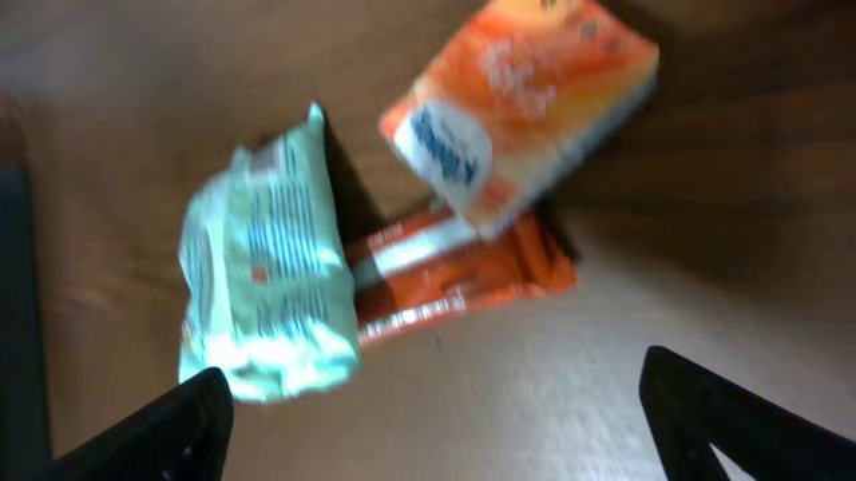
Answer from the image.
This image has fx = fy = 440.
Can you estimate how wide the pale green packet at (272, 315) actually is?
0.067 m
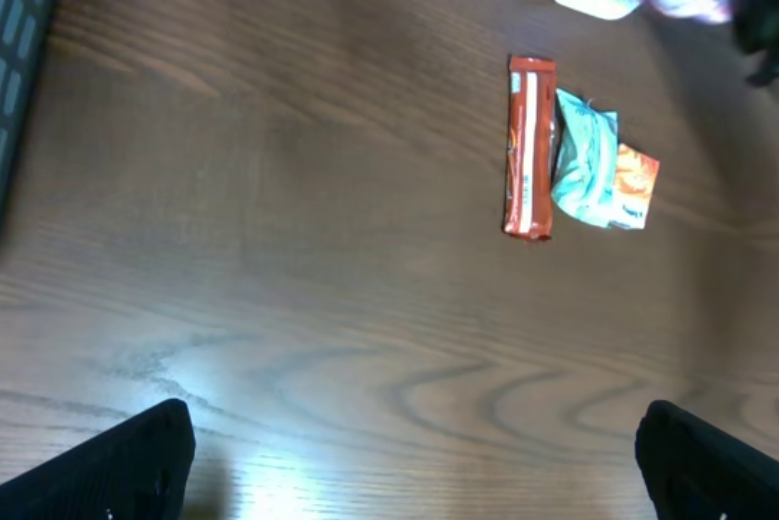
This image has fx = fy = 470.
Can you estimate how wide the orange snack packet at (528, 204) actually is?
0.040 m
